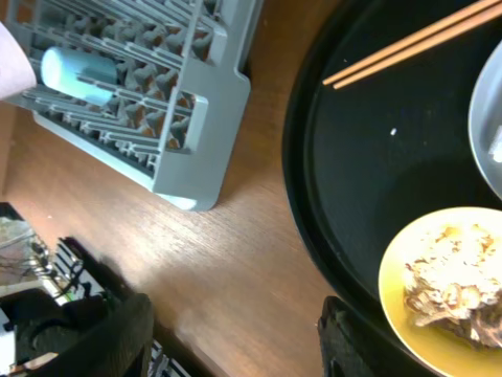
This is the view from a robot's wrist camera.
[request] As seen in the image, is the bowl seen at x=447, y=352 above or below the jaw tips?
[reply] Below
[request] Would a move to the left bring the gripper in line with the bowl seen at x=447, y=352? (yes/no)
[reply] No
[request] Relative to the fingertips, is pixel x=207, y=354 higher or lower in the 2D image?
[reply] Lower
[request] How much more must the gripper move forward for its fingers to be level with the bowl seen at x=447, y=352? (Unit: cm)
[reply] 10
